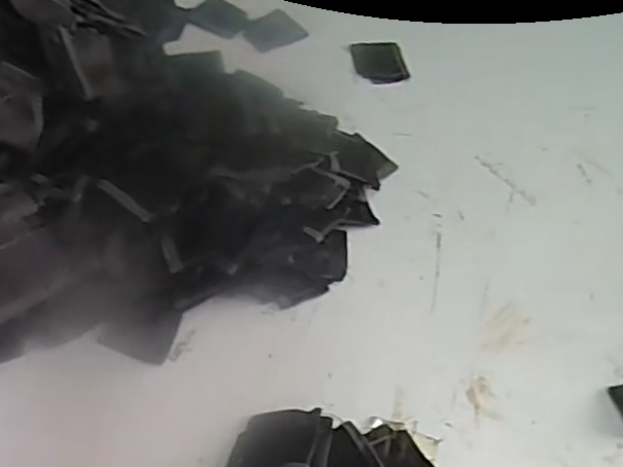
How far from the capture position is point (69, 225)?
0.407 metres

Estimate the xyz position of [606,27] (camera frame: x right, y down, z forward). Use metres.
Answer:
(0.298, -0.209, 0.650)

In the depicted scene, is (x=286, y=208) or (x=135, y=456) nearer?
(x=135, y=456)

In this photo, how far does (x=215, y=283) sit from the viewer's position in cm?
42.5

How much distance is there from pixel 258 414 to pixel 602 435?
0.724ft

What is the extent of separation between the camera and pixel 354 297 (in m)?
0.459

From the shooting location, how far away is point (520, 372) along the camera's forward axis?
436 millimetres

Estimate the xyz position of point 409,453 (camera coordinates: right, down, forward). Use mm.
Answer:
(57, 129, 380)

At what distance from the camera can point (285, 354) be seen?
1.421ft

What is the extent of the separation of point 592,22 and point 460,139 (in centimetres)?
22.0

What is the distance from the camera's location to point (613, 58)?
63.1cm

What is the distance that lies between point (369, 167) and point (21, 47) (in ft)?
0.862

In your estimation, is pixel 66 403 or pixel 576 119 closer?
pixel 66 403

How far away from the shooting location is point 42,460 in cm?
38.5

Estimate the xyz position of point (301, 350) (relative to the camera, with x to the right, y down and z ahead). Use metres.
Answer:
(-0.007, 0.078, 0.435)

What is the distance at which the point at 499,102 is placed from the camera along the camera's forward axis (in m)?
0.601

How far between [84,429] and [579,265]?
0.369 meters

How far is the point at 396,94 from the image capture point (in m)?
0.593

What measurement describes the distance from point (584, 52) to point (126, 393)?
20.60 inches

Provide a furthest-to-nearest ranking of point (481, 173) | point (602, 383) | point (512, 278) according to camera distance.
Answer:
point (481, 173) → point (512, 278) → point (602, 383)

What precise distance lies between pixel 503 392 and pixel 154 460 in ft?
0.736

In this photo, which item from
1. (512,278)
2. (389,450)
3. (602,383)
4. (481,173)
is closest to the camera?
(389,450)

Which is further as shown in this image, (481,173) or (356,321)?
(481,173)
